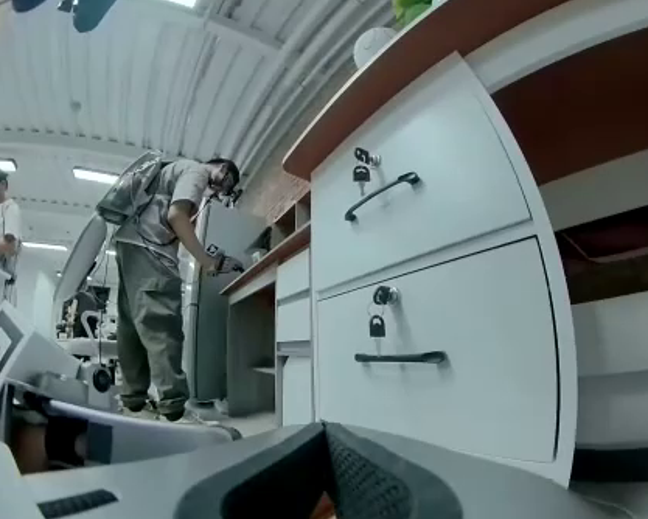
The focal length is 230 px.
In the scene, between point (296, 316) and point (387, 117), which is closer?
point (387, 117)

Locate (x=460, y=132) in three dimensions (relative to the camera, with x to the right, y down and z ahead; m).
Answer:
(0.139, -0.137, 0.220)

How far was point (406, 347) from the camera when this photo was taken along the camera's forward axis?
0.731 feet

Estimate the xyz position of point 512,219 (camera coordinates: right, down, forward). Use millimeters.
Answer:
(153, -39, 166)

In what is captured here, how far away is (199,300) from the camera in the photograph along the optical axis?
1.345m

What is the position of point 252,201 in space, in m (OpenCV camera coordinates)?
(-0.820, -0.690, 2.706)

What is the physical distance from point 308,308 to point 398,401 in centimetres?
43.5

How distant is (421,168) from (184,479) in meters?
0.304

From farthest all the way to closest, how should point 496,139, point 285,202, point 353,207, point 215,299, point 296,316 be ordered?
point 285,202, point 215,299, point 296,316, point 353,207, point 496,139

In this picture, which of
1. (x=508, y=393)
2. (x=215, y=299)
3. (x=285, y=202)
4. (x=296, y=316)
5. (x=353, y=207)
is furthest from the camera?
(x=285, y=202)

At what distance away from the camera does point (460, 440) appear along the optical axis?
149 mm

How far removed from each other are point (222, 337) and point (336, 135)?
1.338 metres

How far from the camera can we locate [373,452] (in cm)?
6.3

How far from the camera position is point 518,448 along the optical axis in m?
0.110

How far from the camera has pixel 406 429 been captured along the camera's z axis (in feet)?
0.635

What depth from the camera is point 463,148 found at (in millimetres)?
214

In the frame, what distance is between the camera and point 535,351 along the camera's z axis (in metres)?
0.129

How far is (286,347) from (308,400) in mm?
186

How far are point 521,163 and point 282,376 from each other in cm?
76.5

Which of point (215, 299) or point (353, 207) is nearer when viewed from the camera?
point (353, 207)

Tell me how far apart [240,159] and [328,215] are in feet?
8.974

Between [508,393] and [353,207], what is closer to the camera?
[508,393]

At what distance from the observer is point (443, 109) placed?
24.2 centimetres
